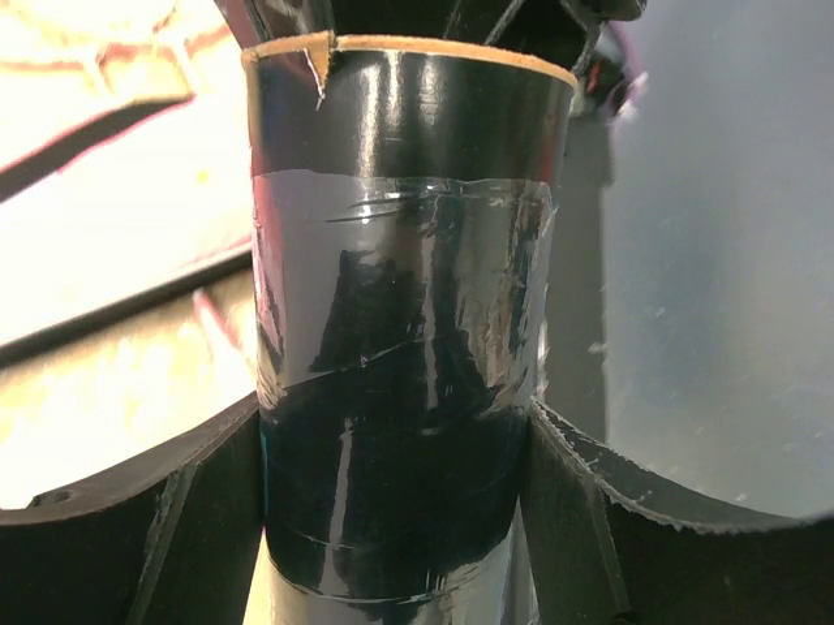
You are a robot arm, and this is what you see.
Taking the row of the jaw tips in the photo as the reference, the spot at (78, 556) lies below it.
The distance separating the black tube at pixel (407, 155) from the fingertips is 8 centimeters.
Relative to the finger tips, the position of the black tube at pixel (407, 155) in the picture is higher.
